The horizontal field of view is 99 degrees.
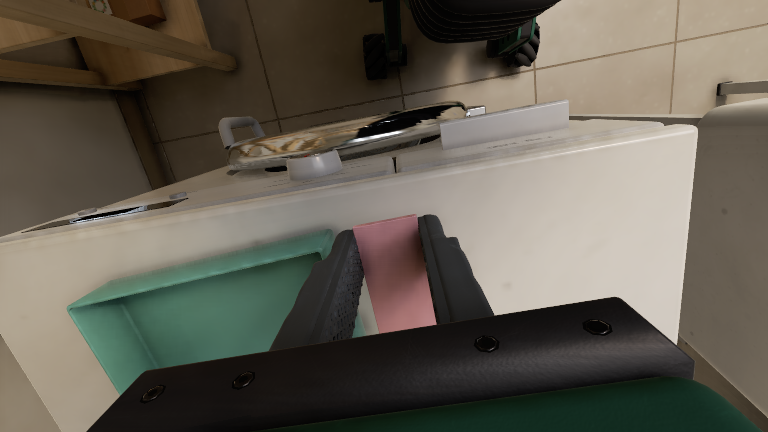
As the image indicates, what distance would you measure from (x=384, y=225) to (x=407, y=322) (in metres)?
0.060

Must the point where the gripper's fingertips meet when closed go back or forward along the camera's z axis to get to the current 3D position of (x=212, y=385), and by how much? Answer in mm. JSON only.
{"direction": "back", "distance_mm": 116}

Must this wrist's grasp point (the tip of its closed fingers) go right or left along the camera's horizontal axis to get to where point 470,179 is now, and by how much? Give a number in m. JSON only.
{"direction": "right", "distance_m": 0.061}

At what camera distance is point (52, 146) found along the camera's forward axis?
783 millimetres

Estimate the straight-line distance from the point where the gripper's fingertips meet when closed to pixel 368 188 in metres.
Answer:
0.076

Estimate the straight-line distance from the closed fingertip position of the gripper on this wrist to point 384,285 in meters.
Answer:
0.024

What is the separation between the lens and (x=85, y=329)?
250 mm

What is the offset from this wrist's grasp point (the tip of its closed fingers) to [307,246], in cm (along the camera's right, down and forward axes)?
(-5.7, 0.7, 4.5)

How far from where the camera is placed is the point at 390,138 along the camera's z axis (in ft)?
1.415

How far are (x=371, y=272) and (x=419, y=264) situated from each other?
0.026 meters

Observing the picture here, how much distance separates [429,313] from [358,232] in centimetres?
6.2

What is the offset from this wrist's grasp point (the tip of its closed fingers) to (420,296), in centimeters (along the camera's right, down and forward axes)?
(1.6, 3.0, -0.3)

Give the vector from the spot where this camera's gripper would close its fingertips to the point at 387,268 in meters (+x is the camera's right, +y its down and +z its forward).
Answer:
(-0.002, 0.014, -0.007)

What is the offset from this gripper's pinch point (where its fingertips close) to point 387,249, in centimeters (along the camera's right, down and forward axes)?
(-0.2, 0.3, -1.1)

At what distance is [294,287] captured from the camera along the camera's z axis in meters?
0.274

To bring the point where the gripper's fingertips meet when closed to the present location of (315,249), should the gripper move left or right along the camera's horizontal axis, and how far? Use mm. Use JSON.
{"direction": "left", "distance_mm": 50}

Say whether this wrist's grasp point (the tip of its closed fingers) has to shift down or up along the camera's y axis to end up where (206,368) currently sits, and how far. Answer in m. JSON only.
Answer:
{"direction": "down", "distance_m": 0.020}

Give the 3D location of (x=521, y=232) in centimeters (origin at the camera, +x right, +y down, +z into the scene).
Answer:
(10.7, 1.3, 25.7)

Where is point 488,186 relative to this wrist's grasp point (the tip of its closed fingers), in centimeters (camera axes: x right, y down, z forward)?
(7.5, -3.7, 6.2)

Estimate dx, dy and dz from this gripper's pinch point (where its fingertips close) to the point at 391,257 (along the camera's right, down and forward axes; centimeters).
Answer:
(0.0, 0.7, -0.9)
